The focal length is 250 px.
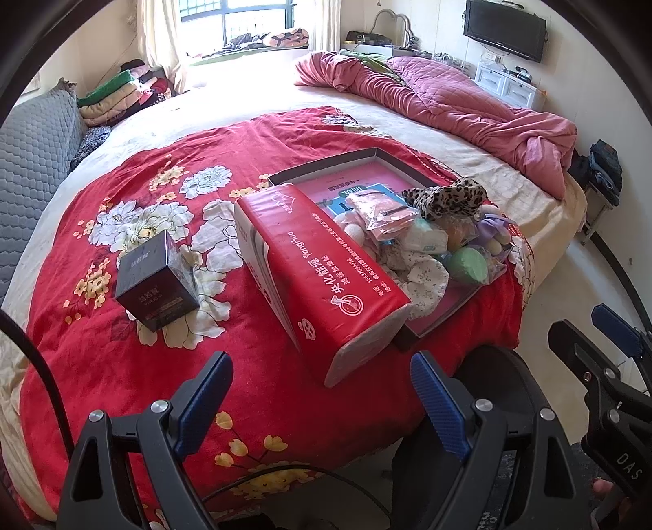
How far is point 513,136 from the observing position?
48.8cm

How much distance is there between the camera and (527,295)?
318 mm

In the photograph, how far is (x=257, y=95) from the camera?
811 mm

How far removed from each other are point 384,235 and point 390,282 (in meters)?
0.052

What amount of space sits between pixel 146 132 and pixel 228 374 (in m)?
1.096

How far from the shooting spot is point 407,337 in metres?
0.216

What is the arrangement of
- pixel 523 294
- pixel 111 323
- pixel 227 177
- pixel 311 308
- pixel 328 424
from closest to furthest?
pixel 311 308, pixel 328 424, pixel 111 323, pixel 523 294, pixel 227 177

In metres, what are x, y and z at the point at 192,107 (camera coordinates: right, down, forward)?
(-0.592, -0.801, 0.801)

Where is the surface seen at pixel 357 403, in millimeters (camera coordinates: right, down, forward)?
(31, 107, 209)

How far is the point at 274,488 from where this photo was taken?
0.584 feet

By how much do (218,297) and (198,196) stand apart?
22.1 cm

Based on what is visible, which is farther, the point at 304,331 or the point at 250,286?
the point at 250,286

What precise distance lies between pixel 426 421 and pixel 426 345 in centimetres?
8.9

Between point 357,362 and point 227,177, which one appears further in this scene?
point 227,177

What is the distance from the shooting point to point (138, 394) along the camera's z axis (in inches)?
7.65

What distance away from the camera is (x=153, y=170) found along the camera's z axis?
43.7 cm

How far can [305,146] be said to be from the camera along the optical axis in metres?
0.470

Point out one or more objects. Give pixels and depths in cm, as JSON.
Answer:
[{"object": "red floral blanket", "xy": [135, 334], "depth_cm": 23.2}]
